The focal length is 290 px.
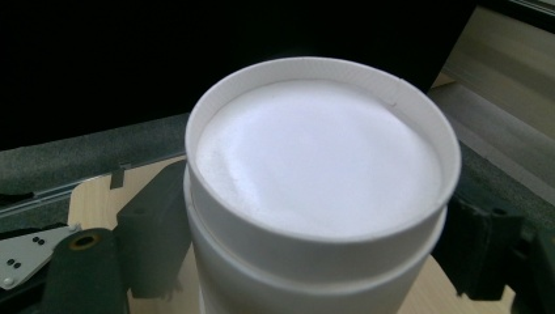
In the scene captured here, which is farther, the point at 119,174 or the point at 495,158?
the point at 495,158

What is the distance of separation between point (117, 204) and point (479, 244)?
501 millimetres

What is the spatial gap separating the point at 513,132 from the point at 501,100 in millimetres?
388

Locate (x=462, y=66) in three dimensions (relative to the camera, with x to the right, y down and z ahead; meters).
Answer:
(0.913, -0.445, 1.387)

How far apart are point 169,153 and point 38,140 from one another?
54.2 centimetres

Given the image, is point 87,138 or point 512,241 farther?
point 87,138

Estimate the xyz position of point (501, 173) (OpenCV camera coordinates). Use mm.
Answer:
(1072, 81, 1343)

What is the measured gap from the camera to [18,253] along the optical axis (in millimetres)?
237

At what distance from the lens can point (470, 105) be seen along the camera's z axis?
1.70 m

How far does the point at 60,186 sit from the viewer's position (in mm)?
1308

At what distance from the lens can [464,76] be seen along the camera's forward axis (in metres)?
1.40

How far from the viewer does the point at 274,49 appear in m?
1.05

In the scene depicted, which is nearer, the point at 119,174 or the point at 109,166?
the point at 119,174

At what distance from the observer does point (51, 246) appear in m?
0.24

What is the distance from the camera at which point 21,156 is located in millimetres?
1452

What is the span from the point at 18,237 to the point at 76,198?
0.25m

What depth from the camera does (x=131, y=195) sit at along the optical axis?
1.547 ft
